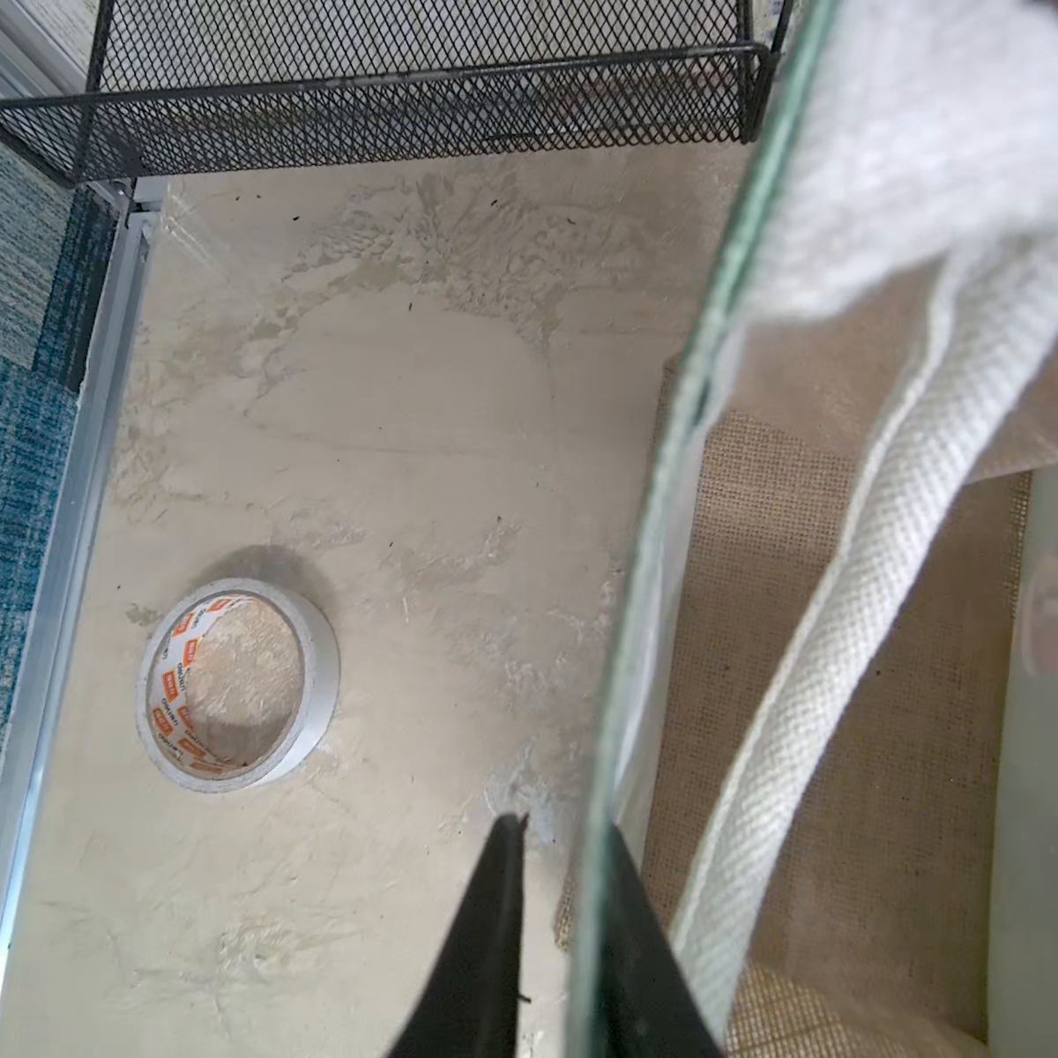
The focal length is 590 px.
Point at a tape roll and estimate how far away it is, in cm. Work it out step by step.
Position in the image: (170, 740)
Opposite edges: (141, 668), (335, 707)
Apparent size = sqrt((335 - 141)**2 + (707 - 668)**2) = 198 px
Actual size ~ 9.9 cm
Depth = focal length * actual size / apparent size = 590 * 9.9 / 198 = 29.5 cm
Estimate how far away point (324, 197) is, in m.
0.36
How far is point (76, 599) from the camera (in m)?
0.34
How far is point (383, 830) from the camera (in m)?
0.28
